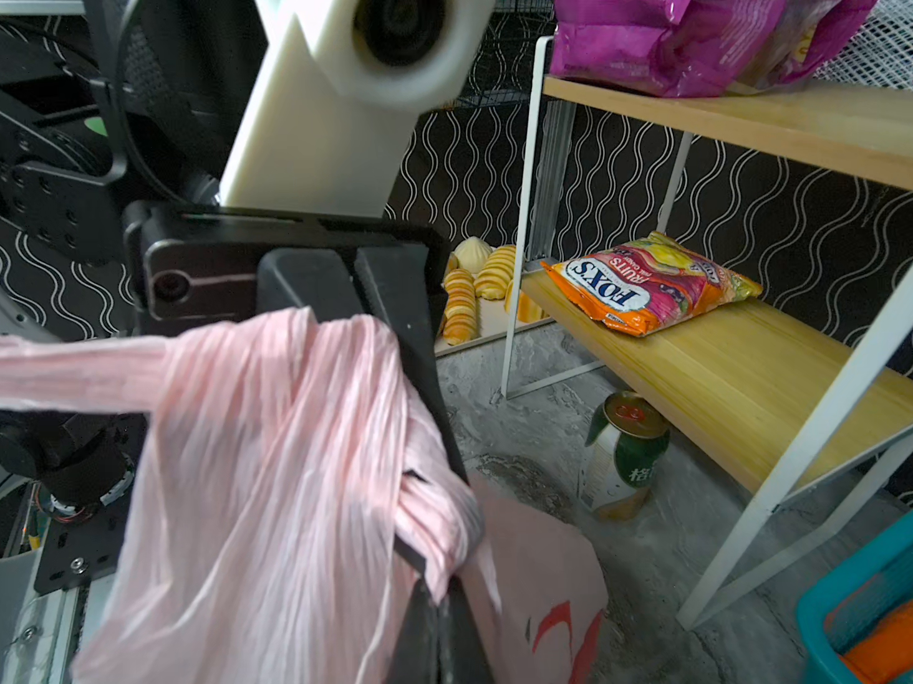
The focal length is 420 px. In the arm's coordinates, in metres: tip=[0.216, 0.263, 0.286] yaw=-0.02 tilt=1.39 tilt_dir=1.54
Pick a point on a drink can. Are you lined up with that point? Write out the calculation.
Drink can: pixel (623, 453)
Spot straight below the gripper: below the picture
Gap right in the picture ≈ 0.170 m
Gap up in the picture ≈ 0.193 m
Picture right, in the arm's axes = (cos(yaw), sin(yaw)) = (cos(-0.02), sin(-0.02)) = (1.000, -0.020)
Picture up, in the arm's axes = (-sin(yaw), cos(yaw)) = (0.020, 1.000)
Move = gap right × picture right + gap up × picture up = 0.170 × (1.000, -0.020) + 0.193 × (0.020, 1.000) = (0.174, 0.190) m
Goal = tip + move = (0.216, 0.263) + (0.174, 0.190) = (0.390, 0.453) m
Length of the move = √(0.174² + 0.190²) = 0.258 m
Lined up (within 0.02 m)? 0.258 ≥ 0.02, so no
